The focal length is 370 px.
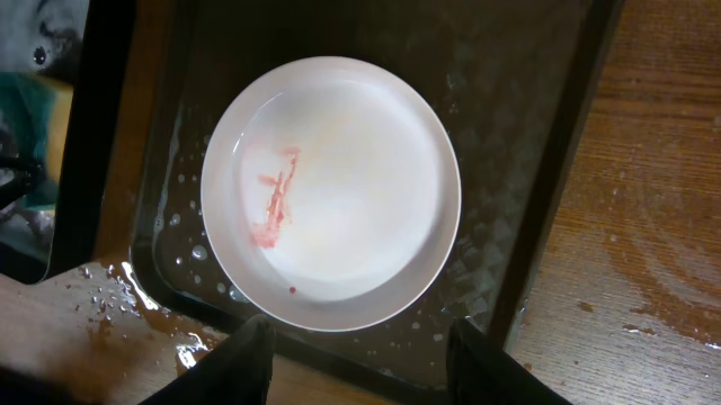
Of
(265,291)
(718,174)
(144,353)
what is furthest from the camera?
(144,353)

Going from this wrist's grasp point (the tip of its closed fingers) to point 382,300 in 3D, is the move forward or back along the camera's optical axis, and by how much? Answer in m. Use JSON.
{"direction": "forward", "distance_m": 0.168}

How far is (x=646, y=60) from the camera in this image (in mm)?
216

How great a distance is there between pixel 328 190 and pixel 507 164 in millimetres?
125

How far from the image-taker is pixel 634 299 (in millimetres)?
223

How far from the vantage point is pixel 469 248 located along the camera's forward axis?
0.809 feet

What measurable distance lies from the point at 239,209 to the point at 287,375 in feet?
0.449

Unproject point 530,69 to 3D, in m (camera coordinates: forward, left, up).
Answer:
(0.233, -0.111, 0.085)

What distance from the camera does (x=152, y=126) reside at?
1.024 feet

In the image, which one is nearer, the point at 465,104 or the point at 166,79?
the point at 465,104

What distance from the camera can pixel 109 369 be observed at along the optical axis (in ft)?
1.099

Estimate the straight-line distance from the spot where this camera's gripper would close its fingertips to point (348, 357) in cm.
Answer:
19.6

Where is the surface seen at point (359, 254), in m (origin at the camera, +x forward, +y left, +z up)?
(0.266, -0.002, -0.039)

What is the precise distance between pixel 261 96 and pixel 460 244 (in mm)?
180

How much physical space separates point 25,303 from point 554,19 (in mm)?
520

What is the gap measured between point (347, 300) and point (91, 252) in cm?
24.7

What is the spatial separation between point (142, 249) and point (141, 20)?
0.650 feet

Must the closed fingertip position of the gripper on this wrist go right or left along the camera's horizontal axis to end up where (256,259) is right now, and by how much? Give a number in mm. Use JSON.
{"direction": "left", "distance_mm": 80}

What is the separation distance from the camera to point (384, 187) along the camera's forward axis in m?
0.259

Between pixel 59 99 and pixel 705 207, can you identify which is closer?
pixel 705 207

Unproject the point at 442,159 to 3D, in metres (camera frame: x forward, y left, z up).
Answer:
(0.248, -0.058, 0.028)

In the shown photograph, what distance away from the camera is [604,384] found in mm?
229

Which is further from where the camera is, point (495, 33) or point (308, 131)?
point (308, 131)

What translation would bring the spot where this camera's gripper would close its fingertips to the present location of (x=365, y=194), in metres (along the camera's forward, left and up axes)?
(0.169, -0.006, 0.040)

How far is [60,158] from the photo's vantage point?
294mm

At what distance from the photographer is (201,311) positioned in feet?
0.995

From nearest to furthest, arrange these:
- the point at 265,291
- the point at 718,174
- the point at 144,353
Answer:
the point at 718,174 < the point at 265,291 < the point at 144,353
